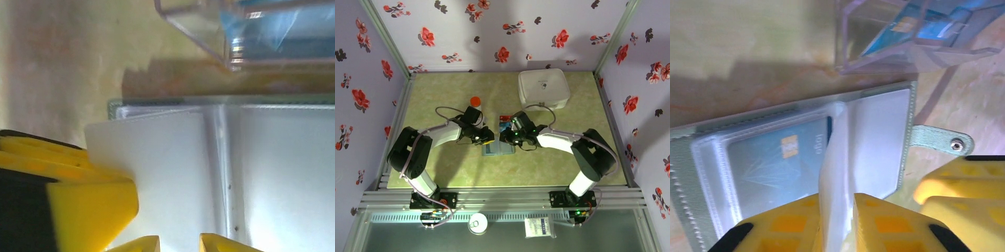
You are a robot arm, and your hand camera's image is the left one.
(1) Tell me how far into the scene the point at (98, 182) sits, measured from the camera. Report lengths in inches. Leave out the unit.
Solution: 4.2
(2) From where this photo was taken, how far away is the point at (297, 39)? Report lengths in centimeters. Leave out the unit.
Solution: 9.7
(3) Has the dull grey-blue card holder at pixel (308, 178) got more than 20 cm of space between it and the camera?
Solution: no
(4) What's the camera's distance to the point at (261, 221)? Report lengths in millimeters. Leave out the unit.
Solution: 122
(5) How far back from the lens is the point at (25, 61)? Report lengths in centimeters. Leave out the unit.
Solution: 27.5
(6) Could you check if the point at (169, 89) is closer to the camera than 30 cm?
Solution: yes
